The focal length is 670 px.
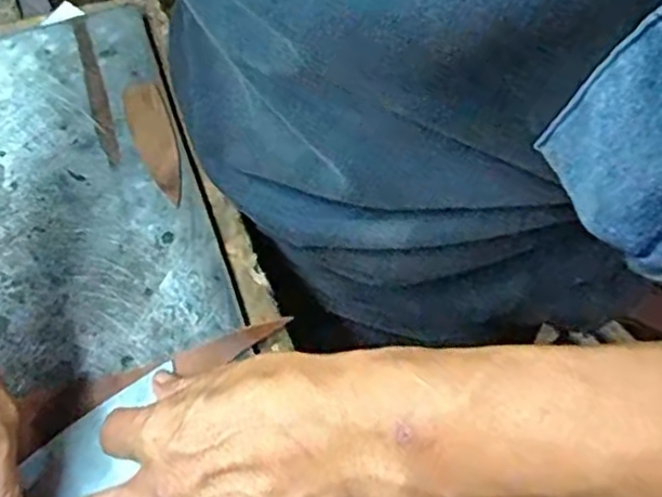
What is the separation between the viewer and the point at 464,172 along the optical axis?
27.1cm

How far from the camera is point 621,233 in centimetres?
22.1

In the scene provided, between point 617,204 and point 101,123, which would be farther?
point 101,123

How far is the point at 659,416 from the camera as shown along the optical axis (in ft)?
0.757

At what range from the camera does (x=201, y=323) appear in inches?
15.08

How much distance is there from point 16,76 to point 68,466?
0.883ft

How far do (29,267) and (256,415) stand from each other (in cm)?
19.2

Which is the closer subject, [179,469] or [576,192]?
[576,192]

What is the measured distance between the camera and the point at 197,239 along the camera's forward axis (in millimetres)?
402

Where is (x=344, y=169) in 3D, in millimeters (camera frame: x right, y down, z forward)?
(5, -36, 308)

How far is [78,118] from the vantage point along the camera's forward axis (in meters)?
0.431

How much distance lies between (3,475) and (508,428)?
0.648 ft

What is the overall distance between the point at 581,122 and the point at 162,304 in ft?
0.825

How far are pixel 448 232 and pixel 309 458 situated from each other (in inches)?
4.60

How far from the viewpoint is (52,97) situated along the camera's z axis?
437 mm

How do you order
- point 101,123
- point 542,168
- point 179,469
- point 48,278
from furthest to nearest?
point 101,123 > point 48,278 > point 179,469 > point 542,168

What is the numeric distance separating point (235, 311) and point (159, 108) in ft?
0.496

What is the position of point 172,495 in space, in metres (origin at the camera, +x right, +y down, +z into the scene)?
(-0.063, 0.095, 0.272)

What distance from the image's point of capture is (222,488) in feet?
0.882

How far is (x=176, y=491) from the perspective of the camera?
0.892ft

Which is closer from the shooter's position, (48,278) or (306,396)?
(306,396)

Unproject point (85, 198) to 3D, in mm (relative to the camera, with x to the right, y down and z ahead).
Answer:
(-155, -30, 406)

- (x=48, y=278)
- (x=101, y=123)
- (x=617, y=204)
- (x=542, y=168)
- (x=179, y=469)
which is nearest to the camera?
(x=617, y=204)
